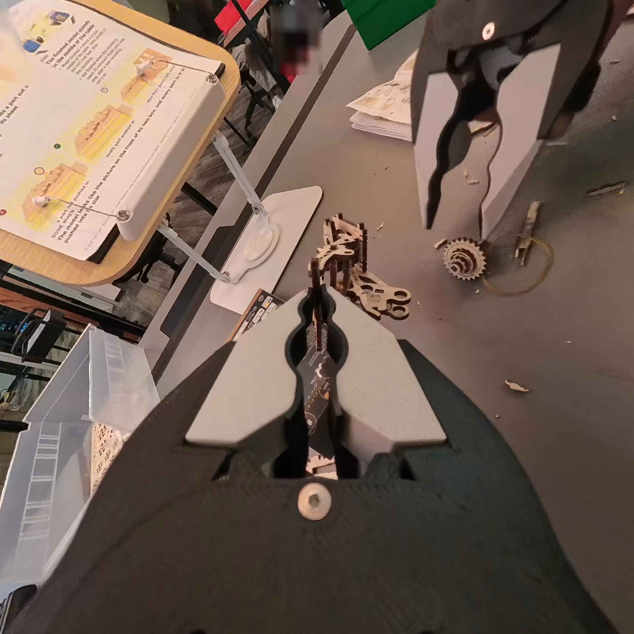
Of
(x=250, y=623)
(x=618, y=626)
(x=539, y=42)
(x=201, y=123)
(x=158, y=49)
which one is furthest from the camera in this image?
(x=158, y=49)

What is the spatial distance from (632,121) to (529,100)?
0.122 m

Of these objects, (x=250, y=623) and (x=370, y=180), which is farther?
(x=370, y=180)

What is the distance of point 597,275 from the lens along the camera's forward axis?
168 millimetres

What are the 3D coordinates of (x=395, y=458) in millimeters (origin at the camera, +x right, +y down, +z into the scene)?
(17, 32, 60)

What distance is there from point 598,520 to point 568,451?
3.0cm

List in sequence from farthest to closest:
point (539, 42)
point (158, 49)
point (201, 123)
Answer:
1. point (158, 49)
2. point (201, 123)
3. point (539, 42)

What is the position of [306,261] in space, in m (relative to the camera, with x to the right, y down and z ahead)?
(-0.014, -0.074, 0.353)

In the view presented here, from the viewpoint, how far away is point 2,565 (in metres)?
0.305

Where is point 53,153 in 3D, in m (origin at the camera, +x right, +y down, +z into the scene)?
(-0.273, -0.170, 0.275)

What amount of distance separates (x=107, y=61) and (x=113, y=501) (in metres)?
0.465

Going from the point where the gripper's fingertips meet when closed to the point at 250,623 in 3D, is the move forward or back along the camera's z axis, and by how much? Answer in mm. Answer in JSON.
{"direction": "back", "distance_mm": 115}

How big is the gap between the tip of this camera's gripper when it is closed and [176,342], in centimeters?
41.9

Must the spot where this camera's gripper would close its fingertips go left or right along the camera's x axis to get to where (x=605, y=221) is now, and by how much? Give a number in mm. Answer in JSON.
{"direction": "right", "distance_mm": 192}

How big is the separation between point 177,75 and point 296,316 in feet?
1.258

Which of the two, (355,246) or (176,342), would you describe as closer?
(355,246)

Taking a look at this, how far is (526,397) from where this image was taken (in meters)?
0.164

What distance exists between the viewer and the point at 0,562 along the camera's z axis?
30.6 centimetres

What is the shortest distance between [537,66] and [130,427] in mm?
470

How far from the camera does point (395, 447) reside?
6.2 centimetres

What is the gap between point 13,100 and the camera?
282 mm

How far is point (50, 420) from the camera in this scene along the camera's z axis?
50.2 cm

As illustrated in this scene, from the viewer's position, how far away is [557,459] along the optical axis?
0.145 meters

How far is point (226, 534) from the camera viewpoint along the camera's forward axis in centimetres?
4.5

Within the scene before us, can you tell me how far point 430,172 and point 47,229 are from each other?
1.154ft

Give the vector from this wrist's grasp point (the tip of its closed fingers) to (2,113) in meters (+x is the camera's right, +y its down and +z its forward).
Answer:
(-0.327, -0.196, 0.125)

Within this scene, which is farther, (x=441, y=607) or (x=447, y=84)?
(x=447, y=84)
